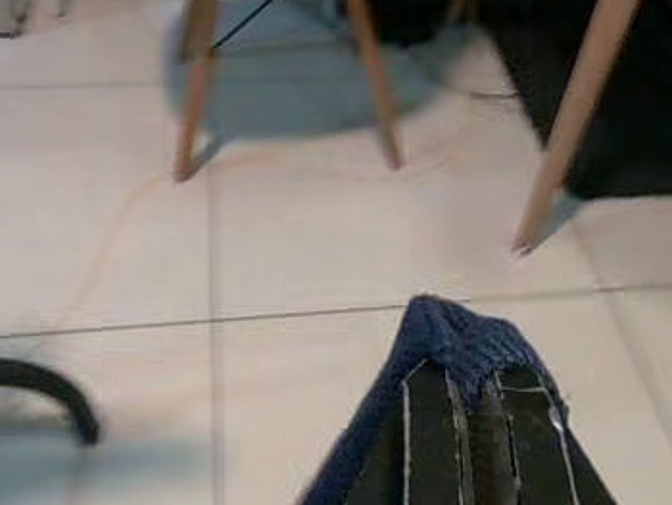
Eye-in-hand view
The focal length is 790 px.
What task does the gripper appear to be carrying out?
Holding or carrying a piece of dark blue fabric.
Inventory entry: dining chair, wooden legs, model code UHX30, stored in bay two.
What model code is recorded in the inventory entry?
UHX30
If I'm looking through this camera, how far away is the cloth @ (448,329)? Reply in plain English.
The cloth @ (448,329) lies at roughly 0.103 m from the camera.
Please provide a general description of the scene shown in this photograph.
The view looks down on a floor of pale tiles with thin dark grout lines. Tapered wooden furniture legs stand towards the top, with a shadow and a dark area behind them. In the foreground, dark gripper jaws are seen together with a piece of dark blue knitted fabric.
